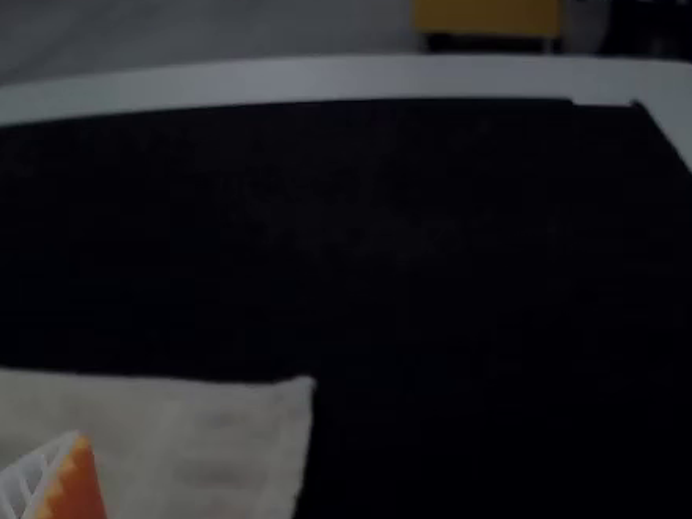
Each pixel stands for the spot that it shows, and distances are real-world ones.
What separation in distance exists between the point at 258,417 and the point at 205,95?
2.079 feet

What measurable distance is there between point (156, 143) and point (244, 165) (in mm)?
126

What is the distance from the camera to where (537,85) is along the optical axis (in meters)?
0.953

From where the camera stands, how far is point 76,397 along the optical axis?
0.442 metres

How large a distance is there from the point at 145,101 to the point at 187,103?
0.203ft

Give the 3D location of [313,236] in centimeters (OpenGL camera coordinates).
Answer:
(-2.2, 1.6, -60.2)

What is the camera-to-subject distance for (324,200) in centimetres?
65.8

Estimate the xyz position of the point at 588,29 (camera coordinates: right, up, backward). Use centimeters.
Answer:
(118.8, 117.2, -404.5)

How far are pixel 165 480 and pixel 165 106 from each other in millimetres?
651

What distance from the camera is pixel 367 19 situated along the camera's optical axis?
4304 millimetres

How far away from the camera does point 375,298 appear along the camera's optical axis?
0.522 meters

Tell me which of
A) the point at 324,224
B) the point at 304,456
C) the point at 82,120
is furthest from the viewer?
the point at 82,120

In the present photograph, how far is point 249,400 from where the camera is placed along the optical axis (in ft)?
1.429

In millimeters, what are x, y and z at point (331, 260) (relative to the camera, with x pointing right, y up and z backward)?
(-10, 0, -571)

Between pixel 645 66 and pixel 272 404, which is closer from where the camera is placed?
pixel 272 404

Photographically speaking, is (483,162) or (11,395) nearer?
(11,395)

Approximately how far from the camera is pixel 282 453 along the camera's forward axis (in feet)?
1.297

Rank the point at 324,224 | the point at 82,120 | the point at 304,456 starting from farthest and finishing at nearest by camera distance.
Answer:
the point at 82,120 > the point at 324,224 > the point at 304,456

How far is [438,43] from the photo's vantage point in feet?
12.525

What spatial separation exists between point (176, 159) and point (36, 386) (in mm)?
352

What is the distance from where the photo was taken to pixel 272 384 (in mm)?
446

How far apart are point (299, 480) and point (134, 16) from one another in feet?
16.539

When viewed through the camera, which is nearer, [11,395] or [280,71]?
[11,395]
